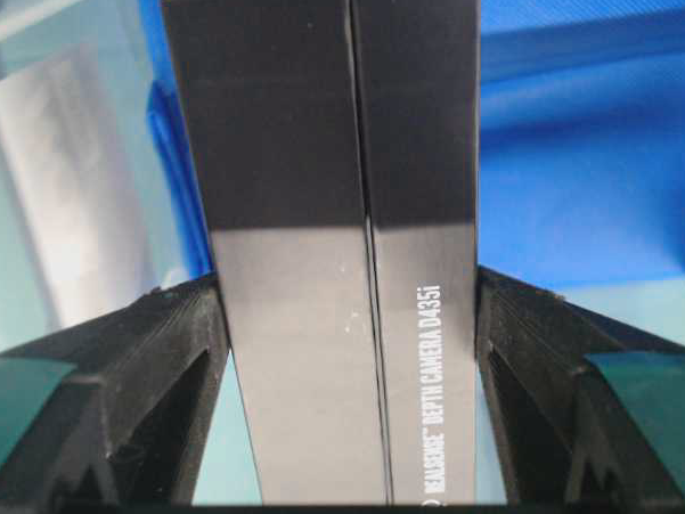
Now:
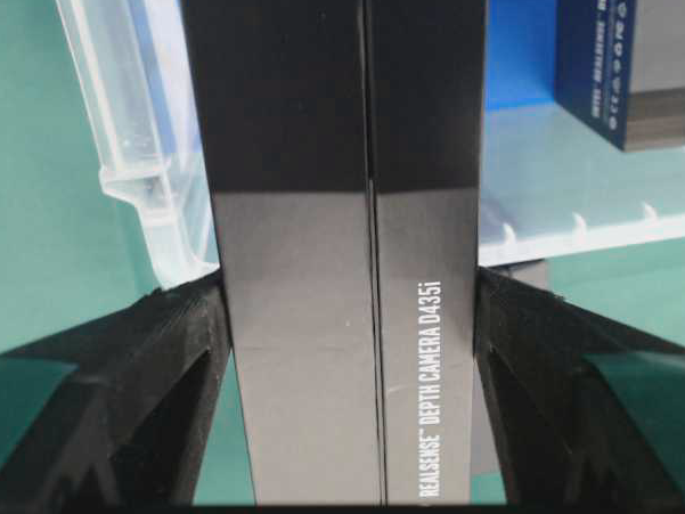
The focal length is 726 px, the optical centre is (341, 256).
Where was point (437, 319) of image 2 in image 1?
moved
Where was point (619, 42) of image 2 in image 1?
out of view
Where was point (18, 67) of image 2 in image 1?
out of view
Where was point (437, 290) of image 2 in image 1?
moved
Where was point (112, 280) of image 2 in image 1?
hidden
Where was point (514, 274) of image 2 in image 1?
hidden
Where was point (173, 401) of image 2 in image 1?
on the gripper
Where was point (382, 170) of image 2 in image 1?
moved
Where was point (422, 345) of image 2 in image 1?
moved
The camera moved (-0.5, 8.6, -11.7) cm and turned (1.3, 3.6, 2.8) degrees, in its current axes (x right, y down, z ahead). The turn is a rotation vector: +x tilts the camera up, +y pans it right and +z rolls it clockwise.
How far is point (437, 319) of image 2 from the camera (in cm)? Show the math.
Match in image 1: it moved, so can't triangulate
Depth by eye: about 15.6 cm
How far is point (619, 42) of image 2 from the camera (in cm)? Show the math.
Match in image 1: out of view, so can't triangulate
Depth by eye: about 32.8 cm
